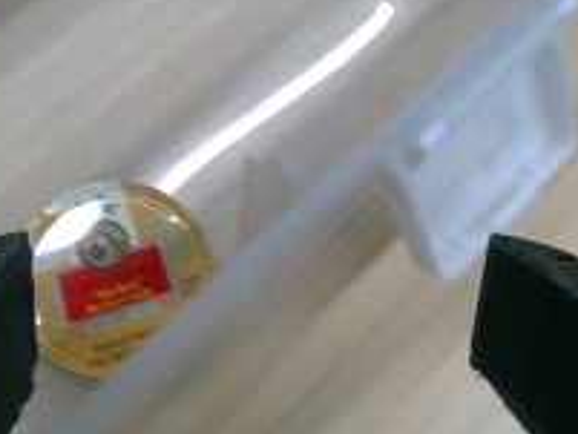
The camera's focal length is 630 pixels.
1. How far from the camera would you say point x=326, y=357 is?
about 233 mm
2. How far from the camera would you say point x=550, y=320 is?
about 88 mm
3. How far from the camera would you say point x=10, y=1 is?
about 273 mm
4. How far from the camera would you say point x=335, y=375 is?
about 231 mm
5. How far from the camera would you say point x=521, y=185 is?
about 205 mm
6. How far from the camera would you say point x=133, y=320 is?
about 203 mm
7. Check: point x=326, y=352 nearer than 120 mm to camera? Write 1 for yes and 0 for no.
0
